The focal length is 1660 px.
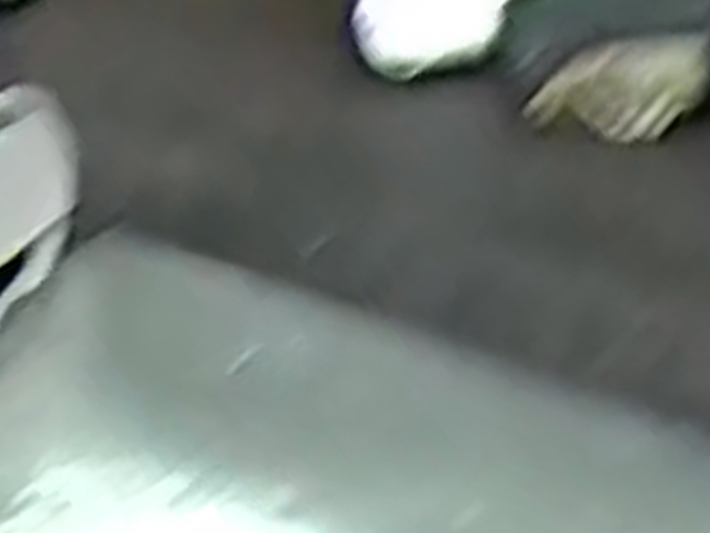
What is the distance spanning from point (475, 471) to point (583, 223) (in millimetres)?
283

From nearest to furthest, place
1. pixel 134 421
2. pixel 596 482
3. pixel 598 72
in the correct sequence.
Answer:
1. pixel 596 482
2. pixel 134 421
3. pixel 598 72

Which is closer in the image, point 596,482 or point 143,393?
point 596,482

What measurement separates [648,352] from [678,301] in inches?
2.15

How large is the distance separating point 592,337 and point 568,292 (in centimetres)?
5.1

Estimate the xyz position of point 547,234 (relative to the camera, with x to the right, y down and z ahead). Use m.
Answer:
(0.107, -0.018, 0.918)

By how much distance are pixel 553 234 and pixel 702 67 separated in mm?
178

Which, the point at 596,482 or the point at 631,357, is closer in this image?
the point at 596,482

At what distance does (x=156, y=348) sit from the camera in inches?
30.87

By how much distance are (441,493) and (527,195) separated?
0.333 meters

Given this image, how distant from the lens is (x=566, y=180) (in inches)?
38.36

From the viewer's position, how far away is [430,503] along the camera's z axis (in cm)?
65.6

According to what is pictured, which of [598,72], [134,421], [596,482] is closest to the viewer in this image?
[596,482]

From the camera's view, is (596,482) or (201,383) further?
(201,383)

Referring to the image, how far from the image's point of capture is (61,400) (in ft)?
2.515

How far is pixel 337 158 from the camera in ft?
3.311

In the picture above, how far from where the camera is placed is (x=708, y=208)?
0.923 meters

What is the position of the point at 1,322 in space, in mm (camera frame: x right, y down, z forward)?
(-173, 28, 816)

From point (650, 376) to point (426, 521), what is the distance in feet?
0.627

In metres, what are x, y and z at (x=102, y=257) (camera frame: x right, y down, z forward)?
(-0.129, -0.004, 0.855)

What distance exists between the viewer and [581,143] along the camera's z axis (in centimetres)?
101.0

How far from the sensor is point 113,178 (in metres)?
1.025

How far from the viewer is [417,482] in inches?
26.32
